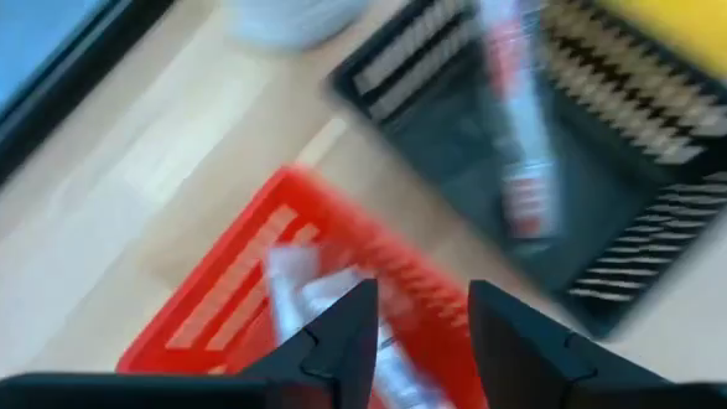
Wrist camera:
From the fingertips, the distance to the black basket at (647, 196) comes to 15.3 cm.
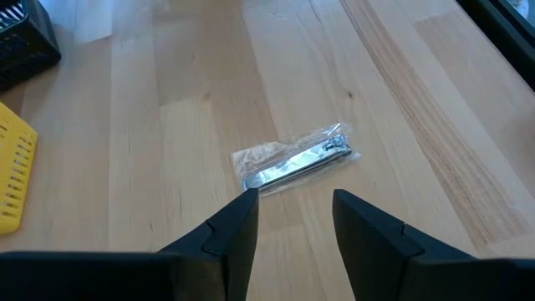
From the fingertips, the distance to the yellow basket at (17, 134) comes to 24.4 cm.
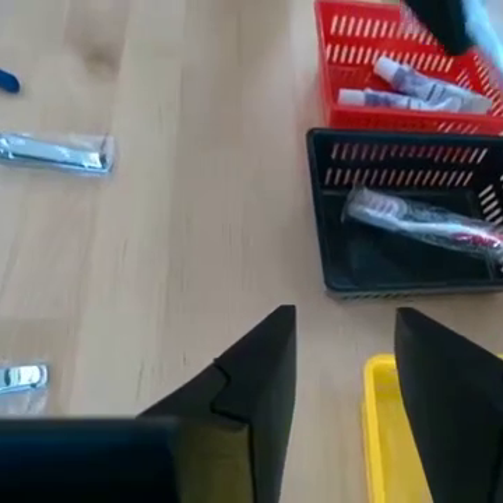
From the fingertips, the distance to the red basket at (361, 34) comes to 33.0 cm.
